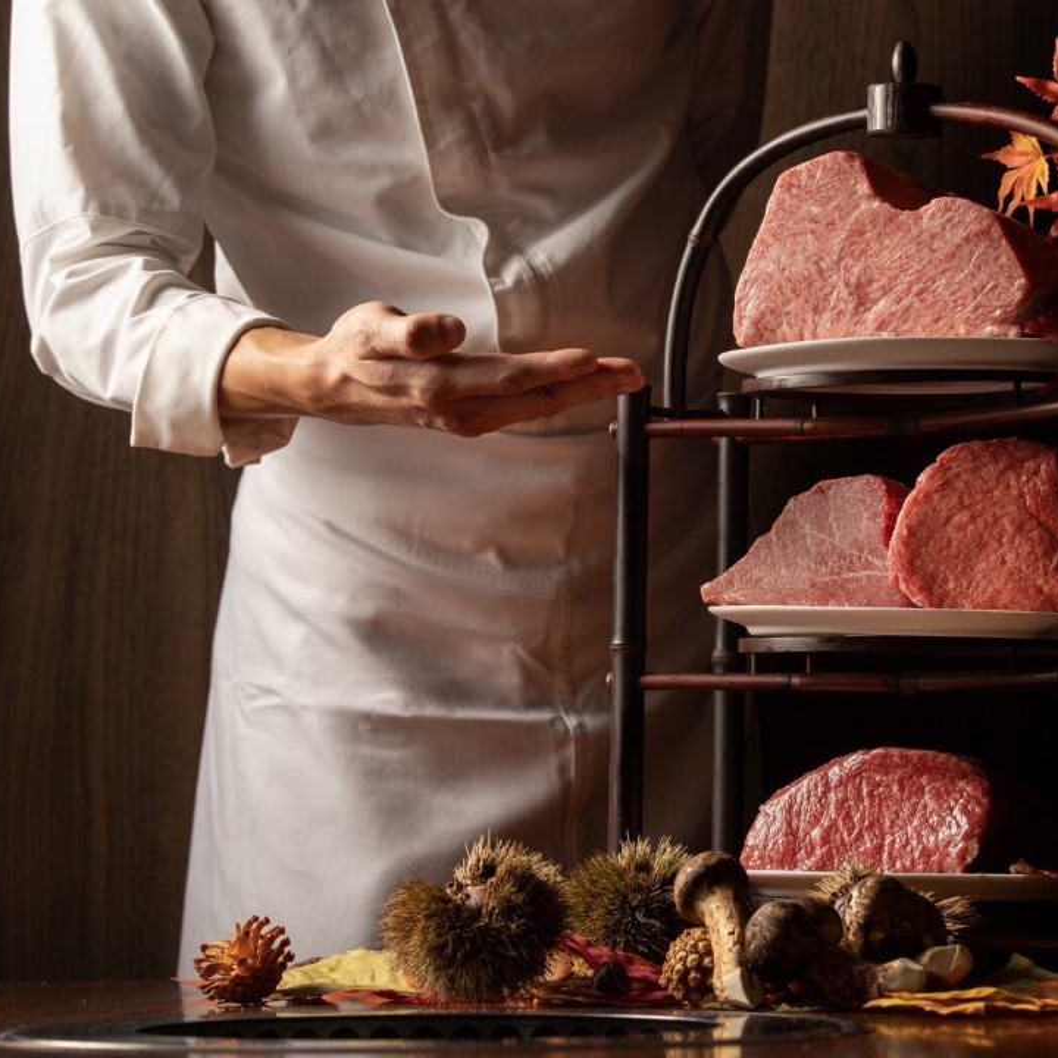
How far off is the thick cut of wagyu beef at pixel (886,262) from the three-tier metal stand at pixel (756,425)?
a: 0.12 meters
b: 0.25 meters
a
What's the range from the camera to the thick cut of wagyu beef at pixel (886,262)?
a: 1.71 meters
b: 1.09 meters
a
Depth of pixel (36,629) from the viewer?
a: 2.25 meters
b: 1.46 meters
a
